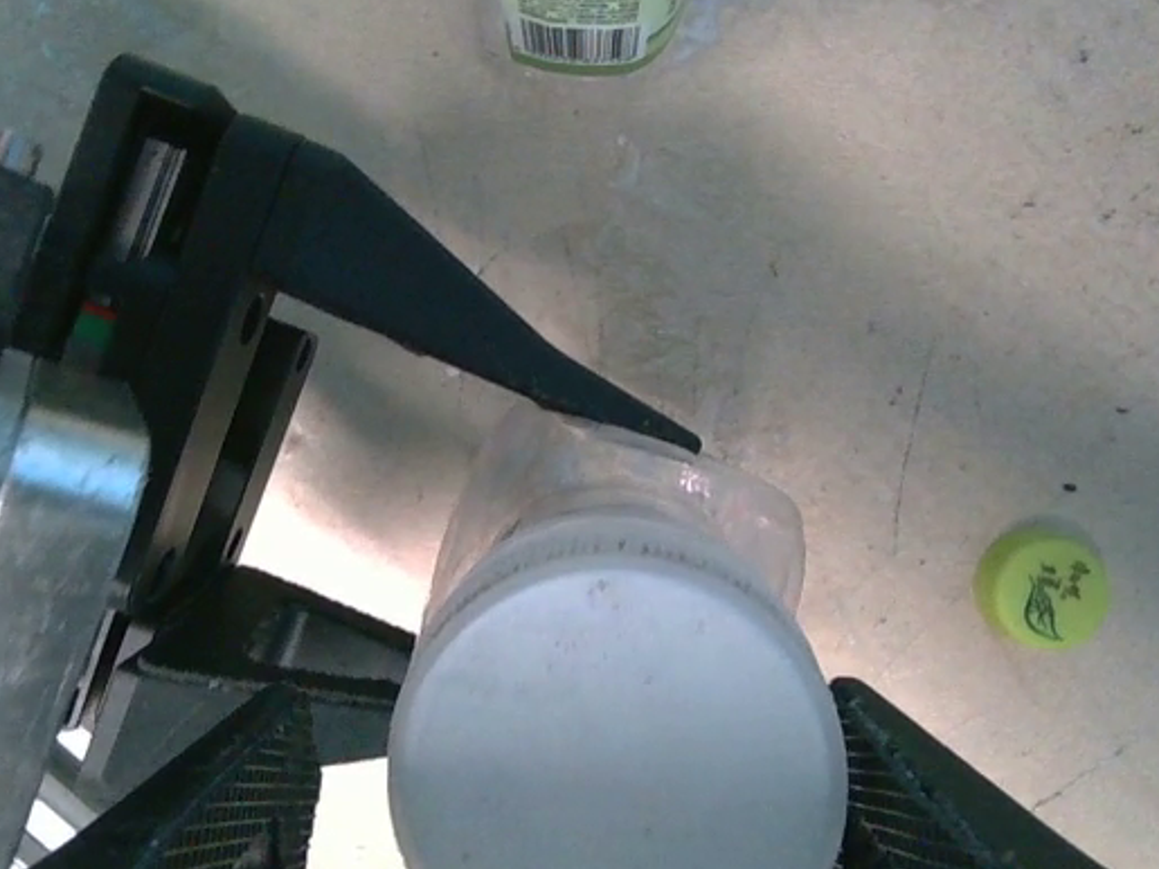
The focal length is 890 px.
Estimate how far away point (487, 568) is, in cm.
8.0
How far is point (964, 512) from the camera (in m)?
0.235
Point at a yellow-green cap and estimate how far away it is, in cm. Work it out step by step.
Pixel: (1043, 581)
Opposite edges: (1040, 518), (1040, 647)
Size in pixels = 647 − 518 = 129 px
True size ≈ 3.4 cm
Depth = focal length × true size / size in pixels = 890 × 3.4 / 129 = 23.5 cm
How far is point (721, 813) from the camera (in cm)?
7.5
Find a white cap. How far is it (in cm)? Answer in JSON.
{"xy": [606, 759], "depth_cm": 7.5}
